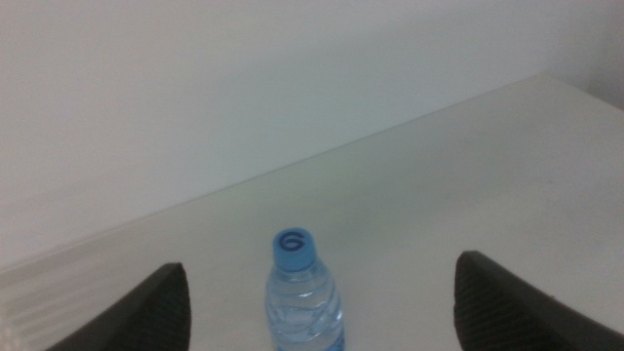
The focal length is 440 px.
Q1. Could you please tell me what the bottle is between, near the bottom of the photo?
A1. Two dark gripper fingers

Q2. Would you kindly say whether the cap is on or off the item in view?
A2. The cap is on.

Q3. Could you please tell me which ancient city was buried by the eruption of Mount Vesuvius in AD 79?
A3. Pompeii

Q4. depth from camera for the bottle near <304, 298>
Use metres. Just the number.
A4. 0.329

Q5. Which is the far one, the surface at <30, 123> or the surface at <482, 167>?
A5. surface at <482, 167>

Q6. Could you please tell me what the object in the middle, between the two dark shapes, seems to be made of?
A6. It seems to be made of clear plastic.

